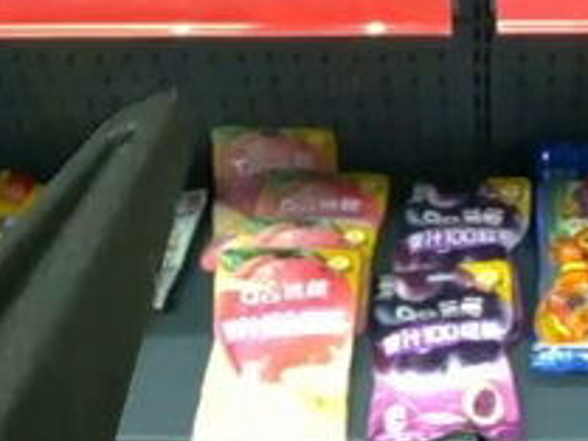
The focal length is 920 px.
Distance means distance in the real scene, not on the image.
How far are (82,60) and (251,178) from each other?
172mm

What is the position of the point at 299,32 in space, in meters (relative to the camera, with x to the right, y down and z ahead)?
(0.004, -0.078, 0.384)

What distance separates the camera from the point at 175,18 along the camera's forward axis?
393 millimetres

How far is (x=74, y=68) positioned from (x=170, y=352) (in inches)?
10.12

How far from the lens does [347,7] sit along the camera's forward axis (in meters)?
0.377

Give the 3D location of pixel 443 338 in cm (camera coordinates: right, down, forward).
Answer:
(11.6, 9.1, 69.2)

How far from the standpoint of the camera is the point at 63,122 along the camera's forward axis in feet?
2.835

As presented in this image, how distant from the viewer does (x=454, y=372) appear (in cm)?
67.1

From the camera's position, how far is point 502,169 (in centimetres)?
83.1

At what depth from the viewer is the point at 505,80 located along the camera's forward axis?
29.98 inches

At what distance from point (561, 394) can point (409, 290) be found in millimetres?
149

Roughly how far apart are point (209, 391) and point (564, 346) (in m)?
0.263

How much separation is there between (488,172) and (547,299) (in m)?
0.187

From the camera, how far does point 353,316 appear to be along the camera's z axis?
706 millimetres

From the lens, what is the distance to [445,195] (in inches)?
31.38

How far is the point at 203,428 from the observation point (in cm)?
69.1

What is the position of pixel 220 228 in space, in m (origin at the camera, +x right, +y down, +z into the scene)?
(-0.056, 0.007, 0.809)

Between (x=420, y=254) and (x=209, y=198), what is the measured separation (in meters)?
0.205
